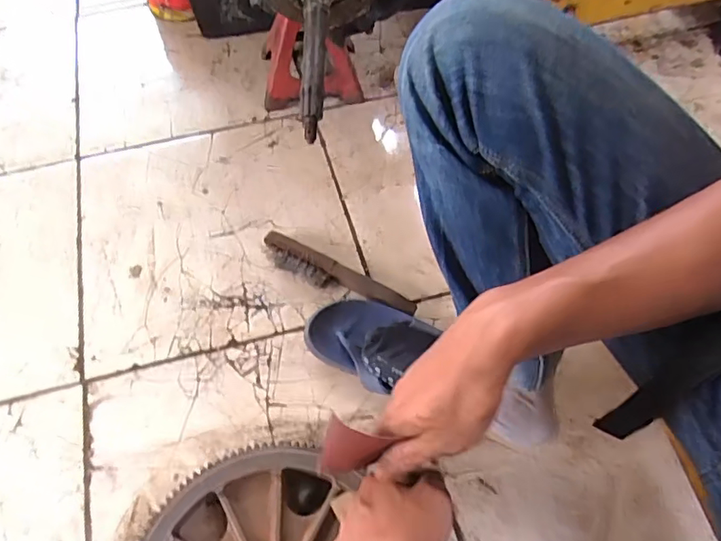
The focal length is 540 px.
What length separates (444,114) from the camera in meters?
0.401

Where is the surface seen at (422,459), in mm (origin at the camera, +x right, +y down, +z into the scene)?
(40, 123, 356)

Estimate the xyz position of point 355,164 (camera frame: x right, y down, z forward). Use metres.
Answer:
(-0.010, -0.177, 0.904)

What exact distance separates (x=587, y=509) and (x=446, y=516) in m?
0.336

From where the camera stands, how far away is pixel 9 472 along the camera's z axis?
630 millimetres

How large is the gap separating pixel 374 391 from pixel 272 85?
56.2 centimetres

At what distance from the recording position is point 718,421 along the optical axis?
1.274 ft

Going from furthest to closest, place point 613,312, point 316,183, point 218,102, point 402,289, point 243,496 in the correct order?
point 218,102 → point 316,183 → point 402,289 → point 243,496 → point 613,312

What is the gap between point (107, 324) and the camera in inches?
28.97

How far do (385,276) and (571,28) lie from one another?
1.493 ft

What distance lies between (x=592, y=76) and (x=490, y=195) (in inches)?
4.22

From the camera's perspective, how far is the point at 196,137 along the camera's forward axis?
0.919 meters

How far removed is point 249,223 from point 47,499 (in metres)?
0.445

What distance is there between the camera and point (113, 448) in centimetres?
64.9

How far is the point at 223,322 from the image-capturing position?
2.432 ft

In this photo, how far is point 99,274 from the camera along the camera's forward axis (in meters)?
0.774

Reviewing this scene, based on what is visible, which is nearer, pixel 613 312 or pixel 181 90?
pixel 613 312

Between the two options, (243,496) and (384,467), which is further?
(243,496)

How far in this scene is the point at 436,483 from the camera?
0.385 meters

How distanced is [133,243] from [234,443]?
1.130ft

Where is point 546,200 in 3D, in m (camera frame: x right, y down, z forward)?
(0.136, -0.051, 0.403)

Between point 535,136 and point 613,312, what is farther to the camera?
point 535,136

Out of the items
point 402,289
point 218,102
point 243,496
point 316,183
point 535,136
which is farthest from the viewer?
point 218,102
